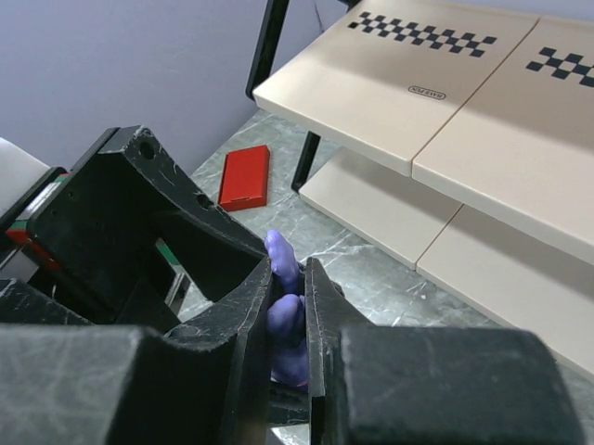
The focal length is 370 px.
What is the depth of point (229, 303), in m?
0.094
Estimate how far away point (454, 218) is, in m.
0.513
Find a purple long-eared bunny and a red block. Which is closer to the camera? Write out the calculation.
Purple long-eared bunny: at (288, 312), depth ≈ 11.6 cm
Red block: at (244, 181), depth ≈ 66.5 cm
Compare the depths: 11.6 < 66.5
Closer to the camera: purple long-eared bunny
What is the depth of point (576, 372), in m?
0.394
